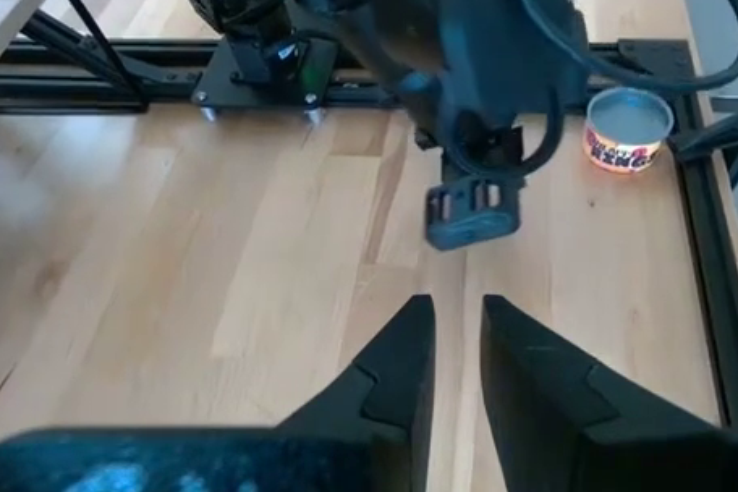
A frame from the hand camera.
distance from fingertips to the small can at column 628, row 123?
35.7 cm

